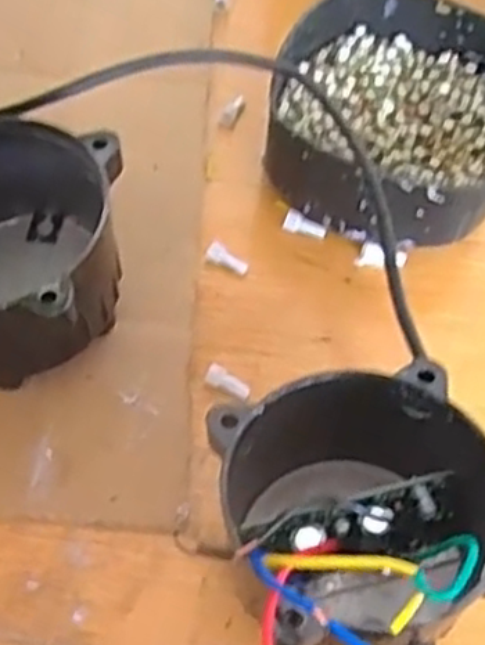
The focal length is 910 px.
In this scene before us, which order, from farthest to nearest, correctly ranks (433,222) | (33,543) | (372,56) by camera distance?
1. (372,56)
2. (433,222)
3. (33,543)

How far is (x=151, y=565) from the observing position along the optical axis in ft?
1.15

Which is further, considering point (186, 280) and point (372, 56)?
point (372, 56)

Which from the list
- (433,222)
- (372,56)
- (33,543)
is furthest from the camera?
(372,56)

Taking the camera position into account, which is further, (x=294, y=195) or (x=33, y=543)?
(x=294, y=195)

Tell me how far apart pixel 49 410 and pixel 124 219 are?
0.342ft

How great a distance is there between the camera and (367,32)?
47.8 centimetres

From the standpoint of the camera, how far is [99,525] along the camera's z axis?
355 millimetres

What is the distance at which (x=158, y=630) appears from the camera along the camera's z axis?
0.34m

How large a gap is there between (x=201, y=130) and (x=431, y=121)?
0.12 metres

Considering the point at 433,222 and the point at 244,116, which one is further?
the point at 244,116

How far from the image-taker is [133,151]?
454mm

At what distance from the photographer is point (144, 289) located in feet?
1.35

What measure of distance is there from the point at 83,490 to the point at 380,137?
0.712 feet

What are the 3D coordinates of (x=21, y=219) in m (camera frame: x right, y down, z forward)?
(-0.102, -0.048, 0.415)

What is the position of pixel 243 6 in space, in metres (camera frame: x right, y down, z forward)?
(0.000, -0.180, 0.527)

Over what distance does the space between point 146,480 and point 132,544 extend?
0.03 meters

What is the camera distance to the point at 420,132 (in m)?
0.45

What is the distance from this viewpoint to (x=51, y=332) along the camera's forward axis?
14.28 inches

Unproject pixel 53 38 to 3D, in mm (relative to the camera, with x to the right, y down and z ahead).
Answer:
(-104, -156, 499)

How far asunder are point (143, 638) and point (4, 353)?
0.414 feet

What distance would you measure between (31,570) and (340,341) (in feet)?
0.55

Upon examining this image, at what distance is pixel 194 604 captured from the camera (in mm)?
345
